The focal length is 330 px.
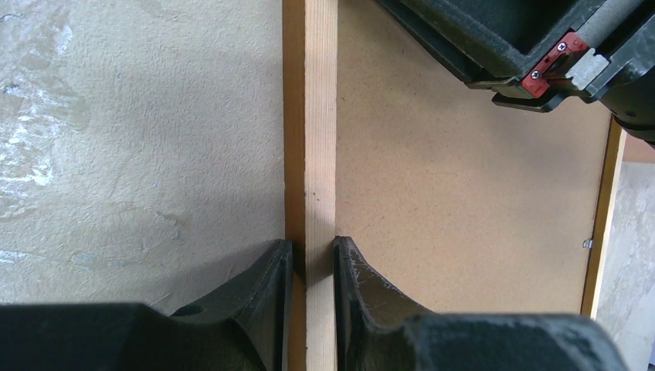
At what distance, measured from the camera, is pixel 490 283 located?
0.237 meters

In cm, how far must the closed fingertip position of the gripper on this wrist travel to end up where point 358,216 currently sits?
2.8

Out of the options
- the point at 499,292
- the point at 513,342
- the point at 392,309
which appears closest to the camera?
the point at 513,342

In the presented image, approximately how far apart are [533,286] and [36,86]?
33.0cm

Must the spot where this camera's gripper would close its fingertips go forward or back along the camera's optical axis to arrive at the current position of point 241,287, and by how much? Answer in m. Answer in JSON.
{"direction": "back", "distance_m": 0.060}

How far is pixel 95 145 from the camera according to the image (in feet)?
0.358

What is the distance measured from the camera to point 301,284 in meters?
0.147

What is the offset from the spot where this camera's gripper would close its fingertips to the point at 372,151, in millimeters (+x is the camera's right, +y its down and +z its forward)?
(27, -43, 13)

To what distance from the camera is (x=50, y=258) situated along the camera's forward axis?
10.7 cm

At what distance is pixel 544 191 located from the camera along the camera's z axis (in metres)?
0.256

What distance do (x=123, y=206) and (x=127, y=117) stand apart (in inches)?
1.22

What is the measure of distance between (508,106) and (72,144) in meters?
0.157

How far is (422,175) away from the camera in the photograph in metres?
0.182

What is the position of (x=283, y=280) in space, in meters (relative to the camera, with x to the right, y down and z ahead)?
(-0.016, 0.029, 0.105)

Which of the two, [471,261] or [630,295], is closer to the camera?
[471,261]

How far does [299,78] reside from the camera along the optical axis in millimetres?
131

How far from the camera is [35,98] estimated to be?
0.099 meters

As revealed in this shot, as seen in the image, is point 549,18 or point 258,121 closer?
point 549,18

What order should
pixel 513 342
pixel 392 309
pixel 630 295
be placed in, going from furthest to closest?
1. pixel 630 295
2. pixel 392 309
3. pixel 513 342

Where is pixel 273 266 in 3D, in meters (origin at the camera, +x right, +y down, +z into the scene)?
(-0.019, 0.024, 0.105)

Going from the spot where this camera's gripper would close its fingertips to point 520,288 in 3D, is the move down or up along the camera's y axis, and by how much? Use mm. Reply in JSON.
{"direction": "down", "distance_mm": 54}

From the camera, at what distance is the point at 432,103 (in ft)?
0.582

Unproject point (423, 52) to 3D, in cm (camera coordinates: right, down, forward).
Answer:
(4.6, -6.9, 16.8)

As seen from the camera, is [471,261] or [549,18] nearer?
[549,18]

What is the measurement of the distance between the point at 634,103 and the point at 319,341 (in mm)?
157

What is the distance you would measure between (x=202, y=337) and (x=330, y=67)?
0.375 ft

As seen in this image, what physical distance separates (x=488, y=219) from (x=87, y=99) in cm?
22.3
